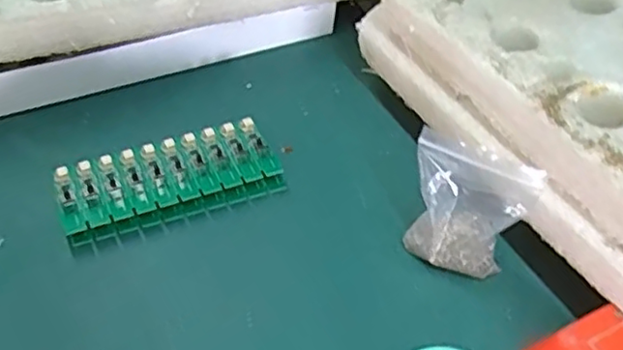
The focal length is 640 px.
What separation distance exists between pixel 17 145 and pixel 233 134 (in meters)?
0.152

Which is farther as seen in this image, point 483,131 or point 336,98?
point 336,98

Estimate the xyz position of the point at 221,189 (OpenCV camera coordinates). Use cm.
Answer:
(-5.8, 0.9, 41.4)

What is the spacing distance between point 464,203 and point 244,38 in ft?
0.747

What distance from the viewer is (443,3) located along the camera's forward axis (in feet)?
1.315

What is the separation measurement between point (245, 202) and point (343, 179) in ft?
0.230

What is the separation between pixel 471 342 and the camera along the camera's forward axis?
365mm

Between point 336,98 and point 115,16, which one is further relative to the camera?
point 336,98

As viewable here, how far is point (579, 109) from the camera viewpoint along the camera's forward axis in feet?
1.097

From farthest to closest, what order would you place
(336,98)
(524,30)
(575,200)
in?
(336,98) → (524,30) → (575,200)

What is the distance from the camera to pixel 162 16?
458 millimetres

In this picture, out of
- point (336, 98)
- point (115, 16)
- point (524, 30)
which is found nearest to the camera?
point (524, 30)

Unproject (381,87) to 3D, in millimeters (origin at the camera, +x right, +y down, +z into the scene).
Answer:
(55, -69, 508)

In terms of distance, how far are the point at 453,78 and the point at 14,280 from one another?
28.9 cm

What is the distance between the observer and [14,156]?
0.444 m

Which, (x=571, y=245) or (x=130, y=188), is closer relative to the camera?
(x=571, y=245)

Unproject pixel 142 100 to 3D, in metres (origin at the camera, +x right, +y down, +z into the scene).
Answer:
(-0.126, -0.056, 0.481)

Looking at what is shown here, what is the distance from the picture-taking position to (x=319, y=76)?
510 millimetres

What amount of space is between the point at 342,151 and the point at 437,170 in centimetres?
10.3

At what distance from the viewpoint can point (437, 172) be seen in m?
0.371

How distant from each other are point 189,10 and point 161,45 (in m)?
0.034

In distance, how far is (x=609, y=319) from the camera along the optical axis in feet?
1.076

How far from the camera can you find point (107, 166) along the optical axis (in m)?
0.421
